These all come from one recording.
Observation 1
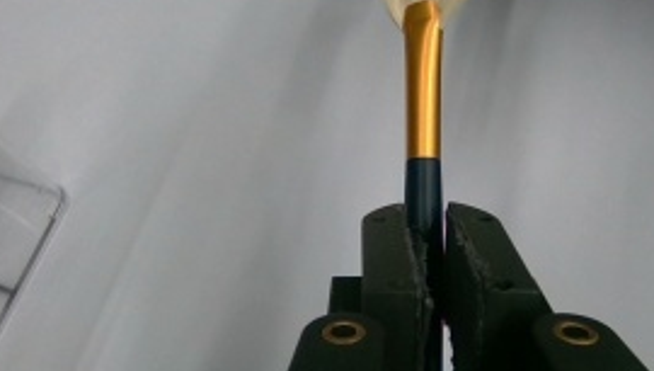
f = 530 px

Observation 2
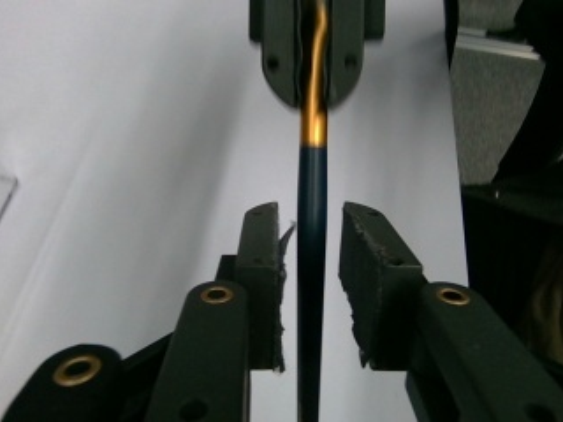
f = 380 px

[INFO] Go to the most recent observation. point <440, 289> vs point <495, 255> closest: point <440, 289>
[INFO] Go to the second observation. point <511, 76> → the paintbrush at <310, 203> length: 1370mm
